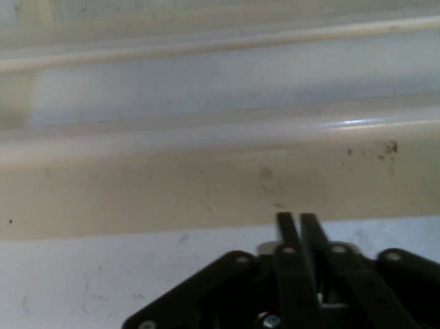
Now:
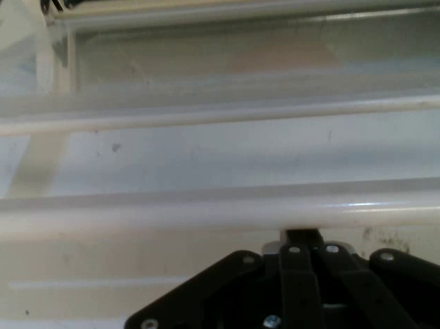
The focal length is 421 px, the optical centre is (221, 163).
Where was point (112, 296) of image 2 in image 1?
[97, 202]
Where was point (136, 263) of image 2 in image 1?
[119, 170]
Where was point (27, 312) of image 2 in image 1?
[11, 221]
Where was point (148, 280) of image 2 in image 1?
[132, 186]
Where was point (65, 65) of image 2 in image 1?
out of view
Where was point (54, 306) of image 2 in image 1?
[38, 214]
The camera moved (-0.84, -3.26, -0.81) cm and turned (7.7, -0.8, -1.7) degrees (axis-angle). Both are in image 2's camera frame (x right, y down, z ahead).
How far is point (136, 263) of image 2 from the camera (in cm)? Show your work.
Match in image 1: (119, 170)
Lens distortion: small
Corrected for the turn = (119, 170) rotated by (-7.7, 0.8, 1.7) degrees = (123, 224)
Parallax in y = 224 − 263 = -39 px
Pixels from centre = 224 − 163 = 61 px
Depth = (focal length × move down − pixels from centre × move ahead) / parallax = (421 × (-3.26) − 61 × (-0.81)) / (-39) = (-1372.46 − (-49.41)) / (-39) = -1323.05 / (-39) = 33.9 cm
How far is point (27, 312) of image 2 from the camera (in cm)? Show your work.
Match in image 1: (11, 221)
Lens distortion: small
Corrected for the turn = (11, 221) rotated by (-7.7, 0.8, 1.7) degrees = (10, 273)
Parallax in y = 273 − 312 = -39 px
Pixels from centre = 273 − 163 = 110 px
Depth = (focal length × move down − pixels from centre × move ahead) / parallax = (421 × (-3.26) − 110 × (-0.81)) / (-39) = (-1372.46 − (-89.1)) / (-39) = -1283.36 / (-39) = 32.9 cm
